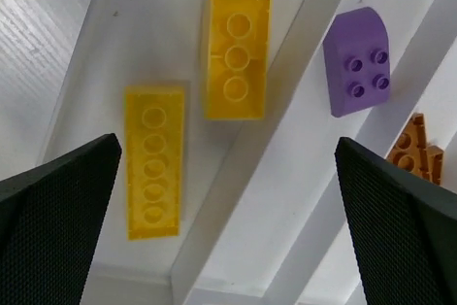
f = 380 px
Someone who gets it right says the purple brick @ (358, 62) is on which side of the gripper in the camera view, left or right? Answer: right
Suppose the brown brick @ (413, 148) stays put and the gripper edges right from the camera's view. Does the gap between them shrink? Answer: yes
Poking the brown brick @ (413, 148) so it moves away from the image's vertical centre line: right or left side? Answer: left
